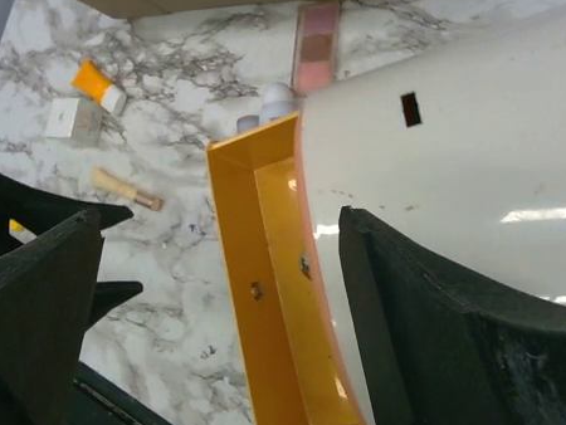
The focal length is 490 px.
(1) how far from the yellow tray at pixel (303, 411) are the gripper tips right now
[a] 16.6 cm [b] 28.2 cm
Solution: [b] 28.2 cm
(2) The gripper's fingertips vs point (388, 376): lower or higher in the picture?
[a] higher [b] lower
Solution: [a] higher
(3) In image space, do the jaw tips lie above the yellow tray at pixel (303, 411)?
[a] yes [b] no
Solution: [a] yes
